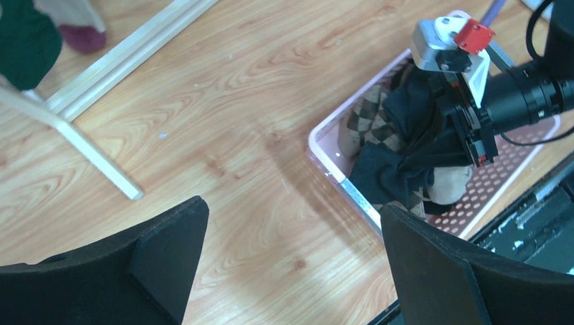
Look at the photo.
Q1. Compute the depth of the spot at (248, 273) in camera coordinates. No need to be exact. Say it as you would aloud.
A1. Thirty-nine centimetres

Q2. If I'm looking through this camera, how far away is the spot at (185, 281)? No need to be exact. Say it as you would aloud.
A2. Twelve centimetres

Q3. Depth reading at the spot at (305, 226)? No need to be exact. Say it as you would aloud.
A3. Forty-one centimetres

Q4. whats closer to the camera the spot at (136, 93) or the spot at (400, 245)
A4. The spot at (400, 245)

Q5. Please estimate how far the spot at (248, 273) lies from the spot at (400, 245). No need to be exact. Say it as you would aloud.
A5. Thirty-one centimetres

